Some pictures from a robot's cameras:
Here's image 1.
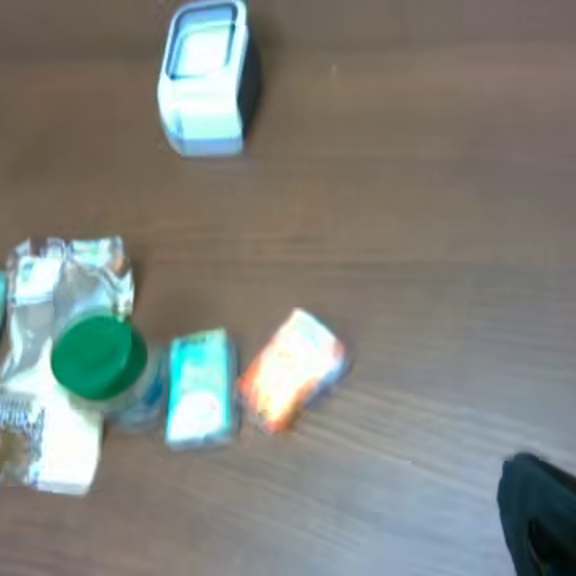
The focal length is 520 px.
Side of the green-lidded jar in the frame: left.
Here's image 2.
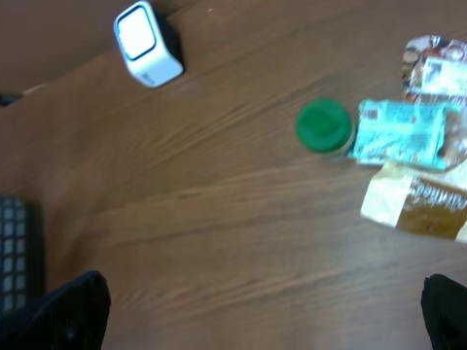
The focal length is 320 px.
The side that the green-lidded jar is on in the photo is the right.
